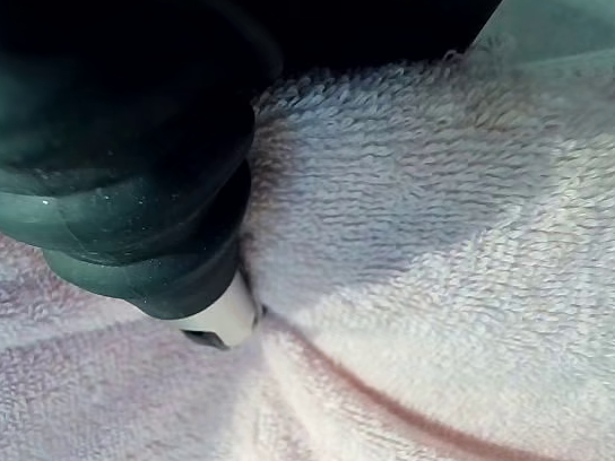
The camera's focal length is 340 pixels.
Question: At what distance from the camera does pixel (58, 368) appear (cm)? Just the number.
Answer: 8.8

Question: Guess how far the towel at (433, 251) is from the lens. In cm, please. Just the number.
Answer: 7.0

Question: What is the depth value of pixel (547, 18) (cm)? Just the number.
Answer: 9.4

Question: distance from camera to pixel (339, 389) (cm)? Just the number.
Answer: 9.7

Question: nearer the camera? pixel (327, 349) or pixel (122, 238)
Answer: pixel (122, 238)

